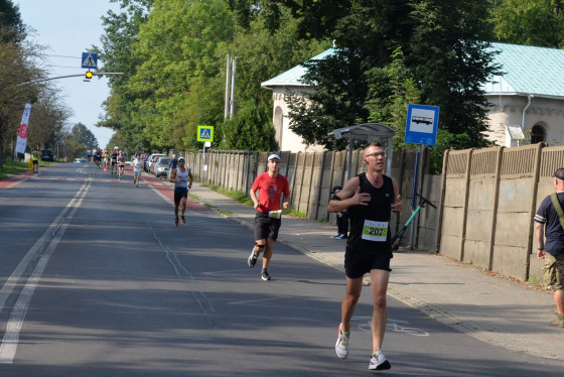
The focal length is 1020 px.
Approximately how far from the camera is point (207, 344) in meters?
9.39

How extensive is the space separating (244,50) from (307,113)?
35.5m

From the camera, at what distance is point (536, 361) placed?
32.6 ft

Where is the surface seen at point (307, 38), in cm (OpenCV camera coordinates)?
(96, -558, 3786)

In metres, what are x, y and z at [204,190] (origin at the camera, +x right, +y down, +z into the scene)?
(-4.36, 0.08, 58.02)

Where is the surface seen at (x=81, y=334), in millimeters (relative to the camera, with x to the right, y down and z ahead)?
(-1860, 1343, 9577)

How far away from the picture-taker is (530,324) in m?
12.3

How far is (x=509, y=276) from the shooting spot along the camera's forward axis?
1749 centimetres

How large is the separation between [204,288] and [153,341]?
14.3ft

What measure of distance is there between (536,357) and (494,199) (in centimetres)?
845

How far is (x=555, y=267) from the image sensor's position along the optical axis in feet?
39.6

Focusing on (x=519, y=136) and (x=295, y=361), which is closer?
(x=295, y=361)

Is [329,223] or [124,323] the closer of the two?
[124,323]

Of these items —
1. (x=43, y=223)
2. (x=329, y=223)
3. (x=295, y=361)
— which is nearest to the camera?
(x=295, y=361)

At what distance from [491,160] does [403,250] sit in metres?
4.67

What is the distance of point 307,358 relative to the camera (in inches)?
355

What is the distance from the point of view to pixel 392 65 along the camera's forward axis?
3215 centimetres

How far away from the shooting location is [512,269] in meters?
17.3

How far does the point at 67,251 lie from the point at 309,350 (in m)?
9.40

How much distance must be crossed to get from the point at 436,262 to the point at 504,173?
2840mm

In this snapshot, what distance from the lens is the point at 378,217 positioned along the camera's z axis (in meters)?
8.78

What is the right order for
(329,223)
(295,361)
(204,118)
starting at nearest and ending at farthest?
1. (295,361)
2. (329,223)
3. (204,118)

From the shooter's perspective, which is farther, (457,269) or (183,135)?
(183,135)
